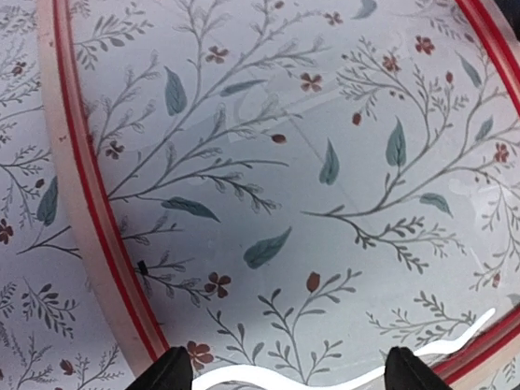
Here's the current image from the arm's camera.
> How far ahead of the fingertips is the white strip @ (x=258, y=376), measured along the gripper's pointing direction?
4.8cm ahead.
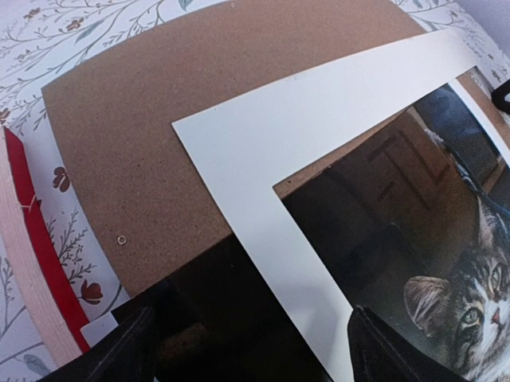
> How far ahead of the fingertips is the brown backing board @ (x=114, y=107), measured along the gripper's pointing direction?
7.1cm ahead.
